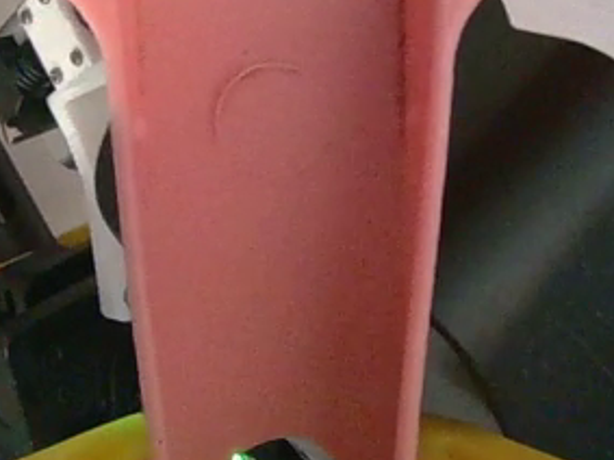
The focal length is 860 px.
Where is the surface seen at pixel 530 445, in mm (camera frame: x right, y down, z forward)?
(21, 20, 82)

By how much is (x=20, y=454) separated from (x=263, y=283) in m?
0.144

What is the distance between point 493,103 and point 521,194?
0.012 metres

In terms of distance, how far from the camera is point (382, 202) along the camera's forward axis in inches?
2.75

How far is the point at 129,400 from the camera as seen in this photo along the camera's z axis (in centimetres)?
20.2

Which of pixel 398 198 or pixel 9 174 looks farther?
pixel 9 174

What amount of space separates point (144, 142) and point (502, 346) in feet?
0.129

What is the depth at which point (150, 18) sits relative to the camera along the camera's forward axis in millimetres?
63

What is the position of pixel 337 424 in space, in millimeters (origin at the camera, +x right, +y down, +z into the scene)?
(3, 17, 77)

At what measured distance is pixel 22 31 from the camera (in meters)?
0.182

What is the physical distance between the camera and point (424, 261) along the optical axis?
0.069 metres

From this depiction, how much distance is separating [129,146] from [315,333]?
23 mm

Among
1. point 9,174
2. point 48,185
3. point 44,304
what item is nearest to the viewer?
point 44,304

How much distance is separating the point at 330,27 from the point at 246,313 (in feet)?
0.080

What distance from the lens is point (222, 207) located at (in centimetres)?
6.8

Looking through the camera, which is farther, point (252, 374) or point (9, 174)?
point (9, 174)

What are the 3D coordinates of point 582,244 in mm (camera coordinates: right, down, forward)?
(27, 1, 84)

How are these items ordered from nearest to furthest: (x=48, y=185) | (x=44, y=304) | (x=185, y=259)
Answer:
(x=185, y=259), (x=44, y=304), (x=48, y=185)

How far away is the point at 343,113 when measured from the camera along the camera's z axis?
0.220 feet

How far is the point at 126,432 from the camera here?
8.4 cm

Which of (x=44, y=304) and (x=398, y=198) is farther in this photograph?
(x=44, y=304)

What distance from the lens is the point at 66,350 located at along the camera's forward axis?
19.1 cm

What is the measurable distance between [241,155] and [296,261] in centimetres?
1.0
